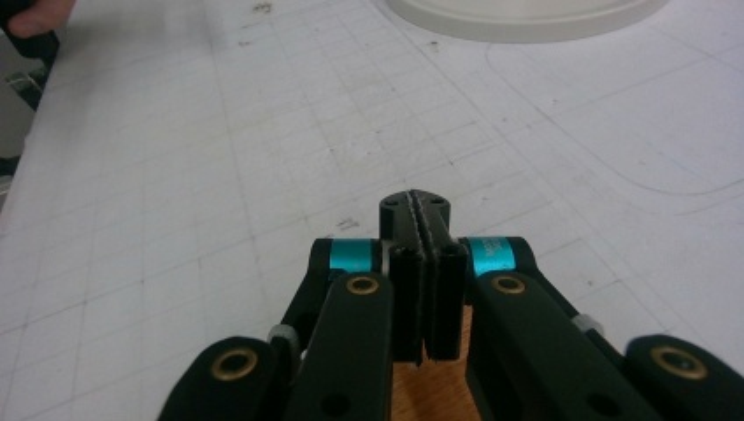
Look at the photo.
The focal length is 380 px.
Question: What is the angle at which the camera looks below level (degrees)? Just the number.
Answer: 51

